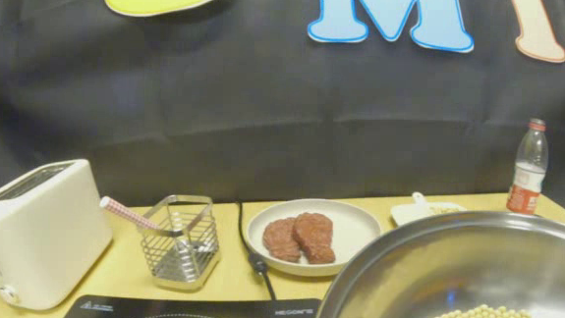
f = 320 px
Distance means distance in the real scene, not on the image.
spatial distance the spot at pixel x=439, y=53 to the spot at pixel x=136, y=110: 66.7cm
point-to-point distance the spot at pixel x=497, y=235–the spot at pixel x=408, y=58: 51.5cm
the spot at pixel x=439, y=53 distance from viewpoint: 60.6cm
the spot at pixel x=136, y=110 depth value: 60.4cm
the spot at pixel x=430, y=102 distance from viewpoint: 63.3cm
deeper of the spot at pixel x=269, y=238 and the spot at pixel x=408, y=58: The spot at pixel x=408, y=58
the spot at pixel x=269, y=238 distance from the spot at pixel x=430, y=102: 47.8cm
